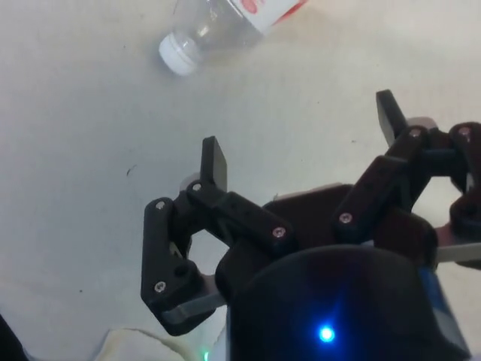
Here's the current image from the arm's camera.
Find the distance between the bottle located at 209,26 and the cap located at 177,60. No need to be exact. ~4cm
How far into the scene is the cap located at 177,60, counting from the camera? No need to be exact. ~34cm
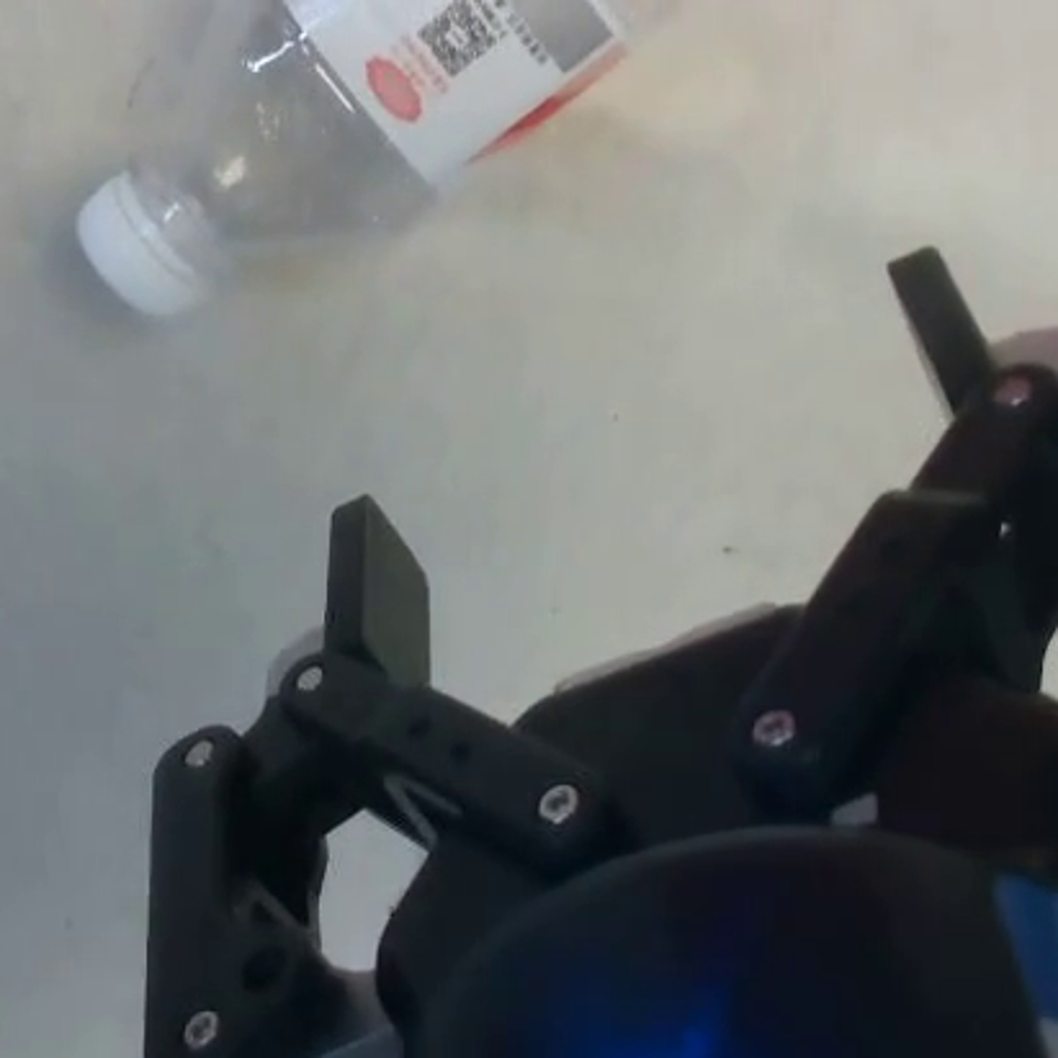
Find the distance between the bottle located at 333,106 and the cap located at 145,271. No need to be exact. ~6cm
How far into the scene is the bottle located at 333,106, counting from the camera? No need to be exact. ~31cm
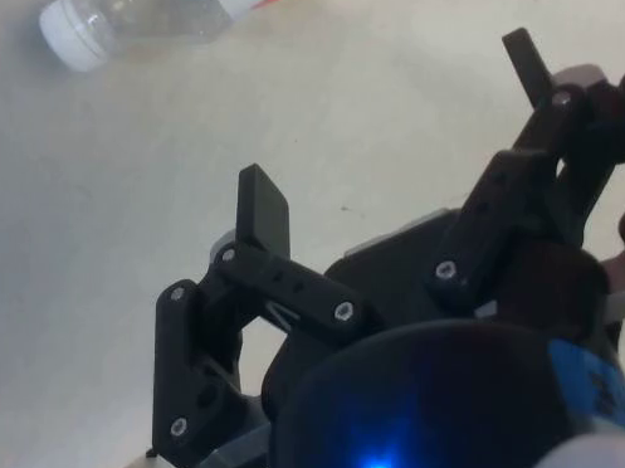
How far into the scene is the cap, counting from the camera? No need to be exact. ~32cm
